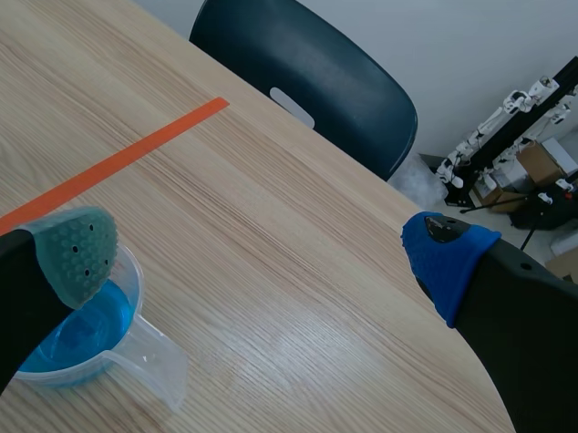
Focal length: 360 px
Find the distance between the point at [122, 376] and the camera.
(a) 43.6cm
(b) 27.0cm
(b) 27.0cm

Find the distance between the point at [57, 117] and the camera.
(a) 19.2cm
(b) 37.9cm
(b) 37.9cm

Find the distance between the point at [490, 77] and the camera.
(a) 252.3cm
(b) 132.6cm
(b) 132.6cm

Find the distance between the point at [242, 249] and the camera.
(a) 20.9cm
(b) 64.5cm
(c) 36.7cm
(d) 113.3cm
(c) 36.7cm

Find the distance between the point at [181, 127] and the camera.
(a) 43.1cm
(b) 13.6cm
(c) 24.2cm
(a) 43.1cm

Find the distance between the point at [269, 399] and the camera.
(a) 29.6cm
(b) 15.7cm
(a) 29.6cm

